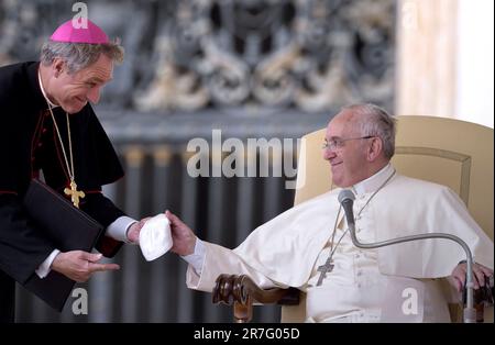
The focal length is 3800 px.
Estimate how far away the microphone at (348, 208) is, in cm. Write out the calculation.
Edges: (348, 189), (348, 225)
Real size across the line of sight ~ 11.0 cm
Size in the image = 225 - 189 = 36 px
Depth = focal length * real size / size in the image = 3800 * 11.0 / 36 = 1161.1 cm
